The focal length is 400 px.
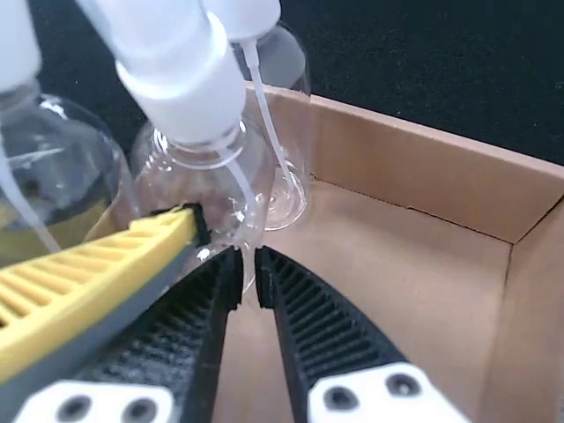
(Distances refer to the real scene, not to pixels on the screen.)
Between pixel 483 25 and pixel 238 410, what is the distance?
0.290m

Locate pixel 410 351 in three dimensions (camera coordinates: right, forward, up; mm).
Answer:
(56, 167, -60)

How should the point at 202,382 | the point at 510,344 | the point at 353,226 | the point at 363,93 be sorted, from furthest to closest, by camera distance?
1. the point at 363,93
2. the point at 353,226
3. the point at 510,344
4. the point at 202,382

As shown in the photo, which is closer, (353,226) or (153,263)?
(153,263)

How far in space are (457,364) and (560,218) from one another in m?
0.070

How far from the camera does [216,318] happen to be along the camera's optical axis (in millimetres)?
103

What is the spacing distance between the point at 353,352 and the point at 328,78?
213mm

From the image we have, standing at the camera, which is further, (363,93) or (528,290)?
(363,93)

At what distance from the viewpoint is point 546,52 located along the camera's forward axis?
10.29 inches

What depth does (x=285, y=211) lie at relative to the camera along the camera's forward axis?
0.660 ft

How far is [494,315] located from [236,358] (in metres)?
0.112

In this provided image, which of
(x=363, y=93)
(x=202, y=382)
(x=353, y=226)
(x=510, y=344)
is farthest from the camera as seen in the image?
(x=363, y=93)

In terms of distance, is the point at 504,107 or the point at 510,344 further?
the point at 504,107

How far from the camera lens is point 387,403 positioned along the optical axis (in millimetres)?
75

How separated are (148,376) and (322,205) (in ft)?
0.462

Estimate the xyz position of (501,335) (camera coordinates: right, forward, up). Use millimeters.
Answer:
(92, 163, -52)

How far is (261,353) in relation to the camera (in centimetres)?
17.3

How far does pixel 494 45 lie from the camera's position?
0.883 ft

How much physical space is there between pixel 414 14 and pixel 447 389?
25.5cm

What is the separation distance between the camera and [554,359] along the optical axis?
0.400 feet

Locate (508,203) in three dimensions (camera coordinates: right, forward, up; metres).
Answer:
(0.096, 0.166, 0.002)

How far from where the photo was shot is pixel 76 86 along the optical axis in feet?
0.915

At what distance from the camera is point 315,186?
8.40 inches
